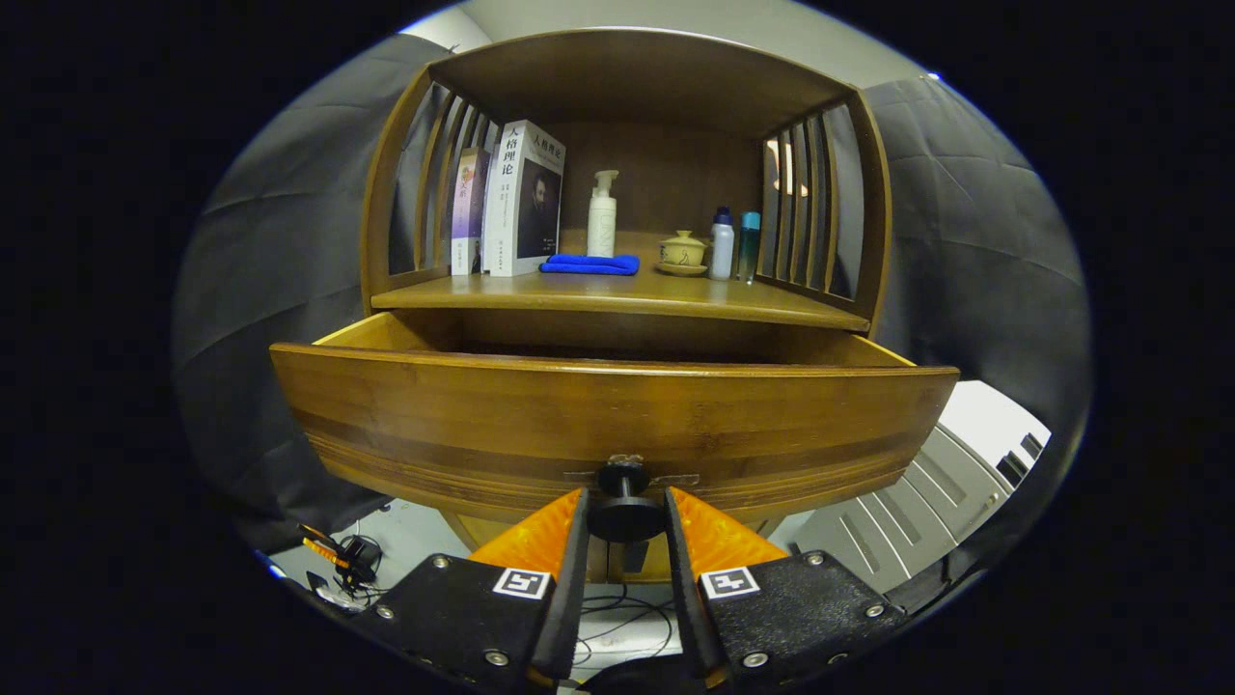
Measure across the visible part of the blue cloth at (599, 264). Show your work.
Physical size ≈ 14.2 cm
Opposite edges: (542, 263), (639, 265)
Apparent size = √((639 − 542)² + (265 − 263)²) = 97 px
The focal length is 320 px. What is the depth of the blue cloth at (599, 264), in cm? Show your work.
Depth = focal length × physical size ÷ apparent size = 320 × 14.2 ÷ 97 = 46.8 cm
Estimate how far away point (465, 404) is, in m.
0.15
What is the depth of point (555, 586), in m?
0.06
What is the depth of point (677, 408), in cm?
14.9
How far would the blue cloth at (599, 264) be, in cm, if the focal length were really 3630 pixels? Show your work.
Depth = focal length × physical size ÷ apparent size = 3630 × 14.2 ÷ 97 = 531.4 cm
